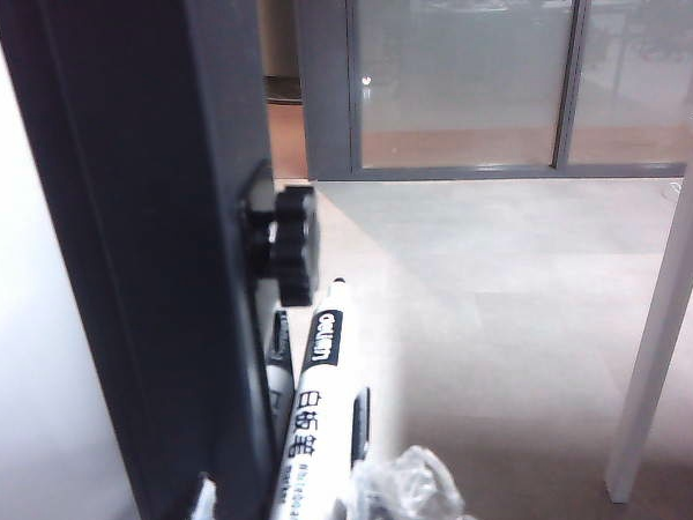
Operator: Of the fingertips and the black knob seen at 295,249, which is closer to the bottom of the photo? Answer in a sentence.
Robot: The fingertips are closer to the bottom edge than the black knob seen at 295,249.
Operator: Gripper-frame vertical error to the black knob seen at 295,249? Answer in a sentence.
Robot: The up/down move of the end effector in its own frame that lines it up with the black knob seen at 295,249 is 1.6 in up.
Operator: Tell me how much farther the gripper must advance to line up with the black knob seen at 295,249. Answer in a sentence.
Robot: Only counting the approach direction, the black knob seen at 295,249 is forward of the fingertip plane by 0.5 in.
